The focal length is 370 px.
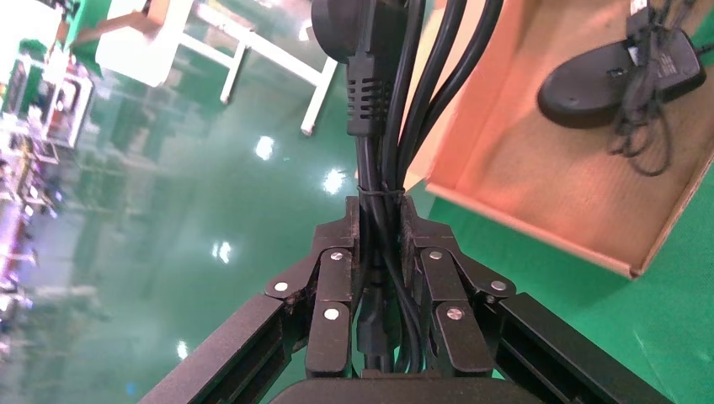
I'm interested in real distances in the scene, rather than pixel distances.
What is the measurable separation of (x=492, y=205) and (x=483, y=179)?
2.9cm

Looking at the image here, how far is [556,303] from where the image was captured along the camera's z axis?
1.031 feet

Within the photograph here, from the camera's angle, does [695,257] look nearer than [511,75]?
Yes

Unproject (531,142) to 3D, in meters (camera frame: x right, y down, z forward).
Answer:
(0.164, -0.060, 0.344)

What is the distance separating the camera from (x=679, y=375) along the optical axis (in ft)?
0.85

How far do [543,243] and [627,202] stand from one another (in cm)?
7.2

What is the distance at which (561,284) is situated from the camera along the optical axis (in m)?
0.32

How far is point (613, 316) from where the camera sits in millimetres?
288

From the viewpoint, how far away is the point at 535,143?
0.34m

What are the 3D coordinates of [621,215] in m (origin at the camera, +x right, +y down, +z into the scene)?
(0.213, 0.007, 0.293)

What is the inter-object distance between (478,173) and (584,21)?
0.16 metres

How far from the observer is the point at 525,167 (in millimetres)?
344

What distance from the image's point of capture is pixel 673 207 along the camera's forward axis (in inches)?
10.77

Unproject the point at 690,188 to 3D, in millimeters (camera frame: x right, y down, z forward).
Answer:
(247, -14, 269)

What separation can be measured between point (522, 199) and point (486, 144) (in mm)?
68

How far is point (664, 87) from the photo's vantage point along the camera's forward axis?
27.7cm

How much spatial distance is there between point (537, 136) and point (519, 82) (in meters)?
0.06

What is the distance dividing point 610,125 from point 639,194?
6.2 cm

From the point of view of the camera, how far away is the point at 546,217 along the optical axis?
0.33 m
